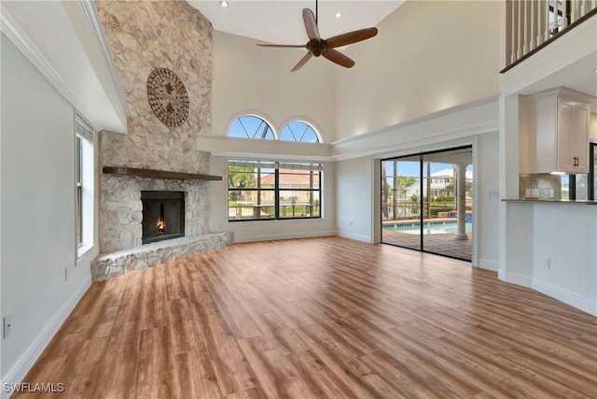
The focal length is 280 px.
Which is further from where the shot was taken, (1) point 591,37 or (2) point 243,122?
(2) point 243,122

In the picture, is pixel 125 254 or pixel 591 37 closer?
pixel 591 37

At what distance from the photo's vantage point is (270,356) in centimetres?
220

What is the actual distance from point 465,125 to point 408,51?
234 cm

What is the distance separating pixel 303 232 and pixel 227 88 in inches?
172

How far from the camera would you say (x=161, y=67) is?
18.7 feet

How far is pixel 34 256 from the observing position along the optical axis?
225 centimetres

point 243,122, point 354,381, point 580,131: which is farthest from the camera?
point 243,122

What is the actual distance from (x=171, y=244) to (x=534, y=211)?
596 cm

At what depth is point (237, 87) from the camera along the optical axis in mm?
7289

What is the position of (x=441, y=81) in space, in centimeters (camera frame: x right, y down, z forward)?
(273, -224, 541)

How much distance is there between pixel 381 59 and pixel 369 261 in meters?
4.81

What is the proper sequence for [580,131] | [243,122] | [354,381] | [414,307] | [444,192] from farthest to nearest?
[243,122] → [444,192] → [580,131] → [414,307] → [354,381]

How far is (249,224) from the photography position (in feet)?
25.1

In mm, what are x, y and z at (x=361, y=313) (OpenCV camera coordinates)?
(661, 1195, 2982)

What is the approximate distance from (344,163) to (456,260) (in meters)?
3.98

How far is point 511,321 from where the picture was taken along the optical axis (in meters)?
2.76

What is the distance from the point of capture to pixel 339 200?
8492 mm

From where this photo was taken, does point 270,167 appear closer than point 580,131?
No

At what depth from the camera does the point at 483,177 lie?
15.9 feet

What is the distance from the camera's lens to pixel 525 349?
89.4 inches

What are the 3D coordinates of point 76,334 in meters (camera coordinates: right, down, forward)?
(-2.01, 1.22, 2.56)

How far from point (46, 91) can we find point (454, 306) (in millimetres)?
4528
